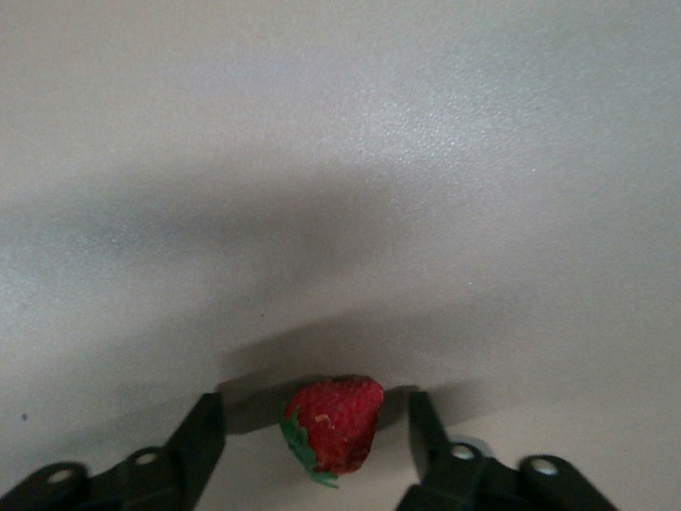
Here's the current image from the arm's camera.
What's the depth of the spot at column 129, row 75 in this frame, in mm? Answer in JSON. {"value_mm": 132}
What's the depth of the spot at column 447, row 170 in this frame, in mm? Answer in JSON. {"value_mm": 140}
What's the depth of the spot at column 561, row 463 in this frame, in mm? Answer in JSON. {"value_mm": 101}
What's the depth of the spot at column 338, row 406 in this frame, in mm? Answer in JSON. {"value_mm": 134}
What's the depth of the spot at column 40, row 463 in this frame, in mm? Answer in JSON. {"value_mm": 155}
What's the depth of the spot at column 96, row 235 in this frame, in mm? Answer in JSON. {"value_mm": 140}
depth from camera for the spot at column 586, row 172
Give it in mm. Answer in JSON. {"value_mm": 141}
